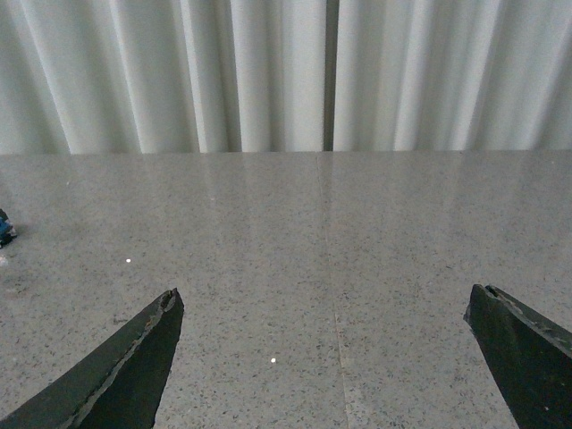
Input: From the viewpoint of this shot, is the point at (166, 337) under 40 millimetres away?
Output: No.
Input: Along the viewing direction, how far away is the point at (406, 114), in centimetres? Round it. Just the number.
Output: 66
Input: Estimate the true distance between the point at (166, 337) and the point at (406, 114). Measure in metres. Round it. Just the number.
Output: 0.67
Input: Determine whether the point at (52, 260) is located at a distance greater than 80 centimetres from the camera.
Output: No.
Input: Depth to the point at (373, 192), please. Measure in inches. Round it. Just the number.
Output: 21
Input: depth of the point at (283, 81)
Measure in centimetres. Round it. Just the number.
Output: 66
